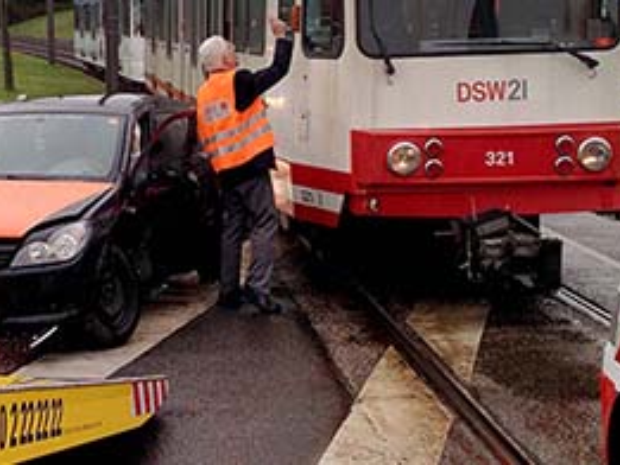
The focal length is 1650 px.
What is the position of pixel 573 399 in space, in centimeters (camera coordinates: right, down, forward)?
(122, 78, 786)

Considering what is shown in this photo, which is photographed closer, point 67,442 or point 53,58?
point 67,442

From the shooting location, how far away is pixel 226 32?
46.8ft

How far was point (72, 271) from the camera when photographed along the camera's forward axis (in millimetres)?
8805

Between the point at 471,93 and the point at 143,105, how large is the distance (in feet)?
7.40

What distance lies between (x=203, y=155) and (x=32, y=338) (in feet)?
9.21

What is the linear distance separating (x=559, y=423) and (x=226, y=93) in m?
3.64

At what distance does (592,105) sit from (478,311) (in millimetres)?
1432

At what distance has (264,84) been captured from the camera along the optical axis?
10154mm

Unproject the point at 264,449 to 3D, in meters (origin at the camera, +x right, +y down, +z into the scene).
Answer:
(-0.19, 0.92, 6.97)

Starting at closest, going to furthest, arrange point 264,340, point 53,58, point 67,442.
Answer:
1. point 67,442
2. point 264,340
3. point 53,58

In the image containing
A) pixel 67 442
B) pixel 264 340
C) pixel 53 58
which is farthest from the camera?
pixel 53 58

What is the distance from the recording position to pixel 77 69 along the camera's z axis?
5133cm

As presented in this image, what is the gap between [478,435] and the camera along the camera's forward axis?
23.5 feet

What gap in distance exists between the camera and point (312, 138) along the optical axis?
10759mm

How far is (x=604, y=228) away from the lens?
1441 centimetres

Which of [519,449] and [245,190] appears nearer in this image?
[519,449]

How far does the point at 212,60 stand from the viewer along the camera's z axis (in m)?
10.3

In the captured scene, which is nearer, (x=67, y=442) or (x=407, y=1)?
(x=67, y=442)

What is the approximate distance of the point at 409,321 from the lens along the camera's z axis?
9964 mm

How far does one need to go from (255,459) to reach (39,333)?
242 cm

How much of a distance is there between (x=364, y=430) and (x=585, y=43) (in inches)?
154

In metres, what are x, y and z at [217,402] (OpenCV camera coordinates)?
(-0.44, 0.81, 7.86)
